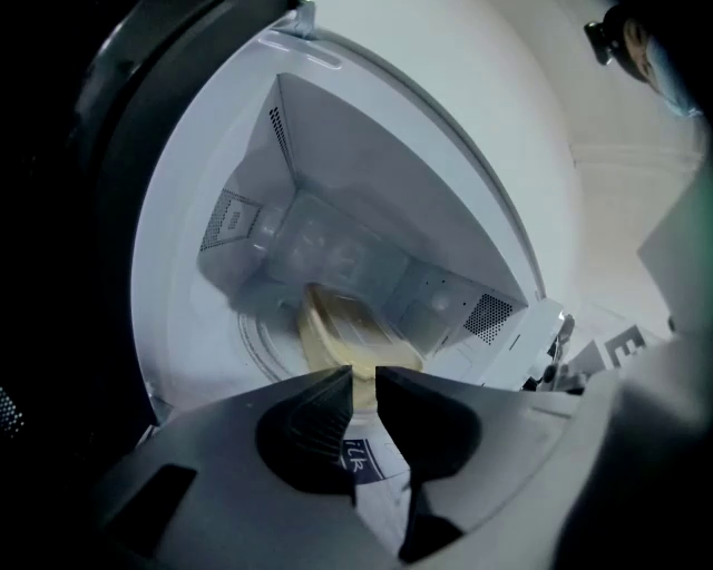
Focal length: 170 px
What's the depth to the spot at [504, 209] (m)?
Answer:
0.085 metres
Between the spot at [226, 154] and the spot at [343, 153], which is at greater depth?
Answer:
the spot at [343, 153]
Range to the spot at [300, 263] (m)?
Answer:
0.324 metres
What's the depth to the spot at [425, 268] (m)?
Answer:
0.325 metres
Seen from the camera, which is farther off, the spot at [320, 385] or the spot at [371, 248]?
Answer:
the spot at [371, 248]
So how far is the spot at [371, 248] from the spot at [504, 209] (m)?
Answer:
0.276 metres
